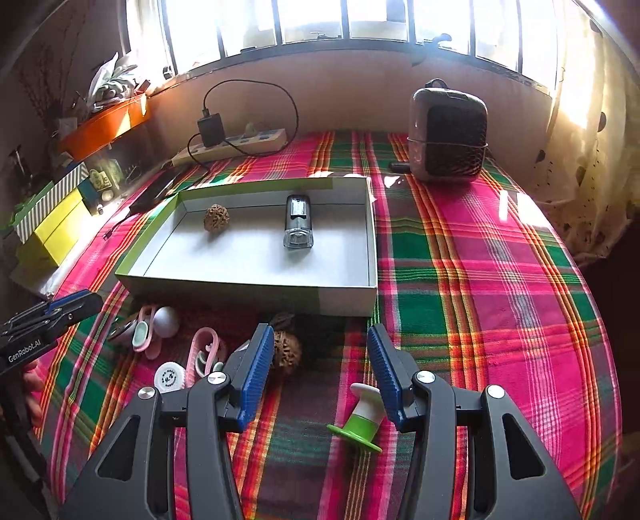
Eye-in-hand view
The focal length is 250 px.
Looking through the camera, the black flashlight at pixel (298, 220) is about 22.4 cm away.
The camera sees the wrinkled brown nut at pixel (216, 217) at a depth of 24.2 cm.
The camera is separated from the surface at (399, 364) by 8.3 cm.
